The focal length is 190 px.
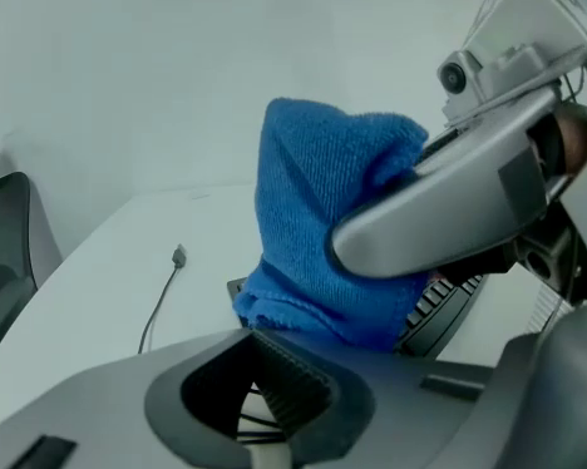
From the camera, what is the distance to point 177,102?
0.372m

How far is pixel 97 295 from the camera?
0.126 meters

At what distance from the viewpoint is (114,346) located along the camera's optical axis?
0.304 ft

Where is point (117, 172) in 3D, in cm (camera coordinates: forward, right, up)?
(37.6, -48.6, 18.1)

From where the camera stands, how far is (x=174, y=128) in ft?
1.312

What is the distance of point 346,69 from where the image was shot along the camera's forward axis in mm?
497

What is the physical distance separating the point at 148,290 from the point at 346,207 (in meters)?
0.192

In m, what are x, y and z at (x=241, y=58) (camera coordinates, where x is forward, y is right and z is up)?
(0.382, -0.114, 0.472)

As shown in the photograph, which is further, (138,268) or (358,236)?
(138,268)

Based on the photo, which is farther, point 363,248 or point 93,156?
point 93,156

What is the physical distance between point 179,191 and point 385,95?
0.766 meters

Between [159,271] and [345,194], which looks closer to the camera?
[345,194]

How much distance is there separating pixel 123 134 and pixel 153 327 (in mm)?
536

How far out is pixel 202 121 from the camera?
0.421 meters

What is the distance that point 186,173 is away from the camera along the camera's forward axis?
1.521 ft

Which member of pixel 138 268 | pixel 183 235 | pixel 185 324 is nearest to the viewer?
pixel 185 324

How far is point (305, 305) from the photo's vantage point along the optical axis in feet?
0.325

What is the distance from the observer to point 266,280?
10.5 cm

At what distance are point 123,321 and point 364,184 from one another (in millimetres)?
199

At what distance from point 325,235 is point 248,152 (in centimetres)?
50.6

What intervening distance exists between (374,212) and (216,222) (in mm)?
278

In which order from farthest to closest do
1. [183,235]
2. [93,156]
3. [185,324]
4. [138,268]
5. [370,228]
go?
1. [93,156]
2. [183,235]
3. [138,268]
4. [185,324]
5. [370,228]

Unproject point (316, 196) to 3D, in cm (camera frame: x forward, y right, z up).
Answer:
(7.7, 1.0, 1.5)
